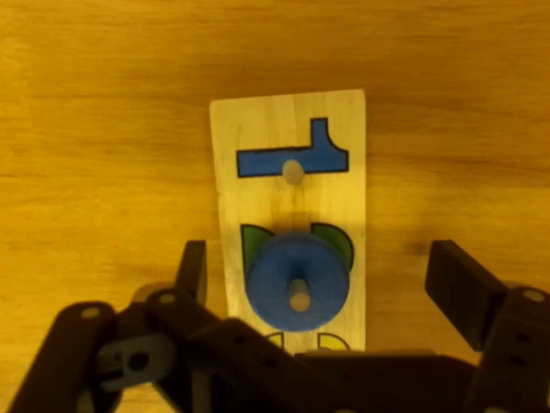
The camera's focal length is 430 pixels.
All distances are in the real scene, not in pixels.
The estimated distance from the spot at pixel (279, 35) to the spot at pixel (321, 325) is 0.106m.
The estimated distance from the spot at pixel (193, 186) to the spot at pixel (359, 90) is 0.071m.
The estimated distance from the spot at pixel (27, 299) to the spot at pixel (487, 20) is 0.208m.
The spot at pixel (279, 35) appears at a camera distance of 0.151m.
